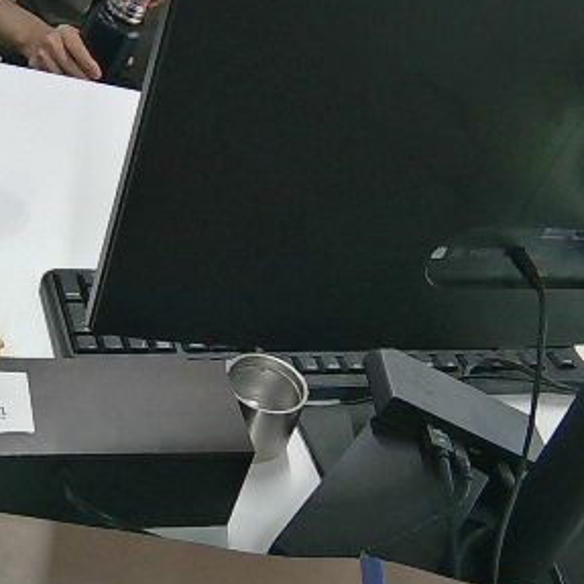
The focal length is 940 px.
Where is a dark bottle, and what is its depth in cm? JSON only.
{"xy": [112, 23], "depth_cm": 115.8}
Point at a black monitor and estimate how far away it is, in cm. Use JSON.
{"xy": [434, 60], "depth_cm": 41.1}
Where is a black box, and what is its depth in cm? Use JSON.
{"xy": [141, 444], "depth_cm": 53.6}
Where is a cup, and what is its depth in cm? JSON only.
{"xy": [271, 393], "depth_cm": 64.7}
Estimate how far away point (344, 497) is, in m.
0.575
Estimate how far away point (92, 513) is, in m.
0.509
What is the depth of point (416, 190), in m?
0.461
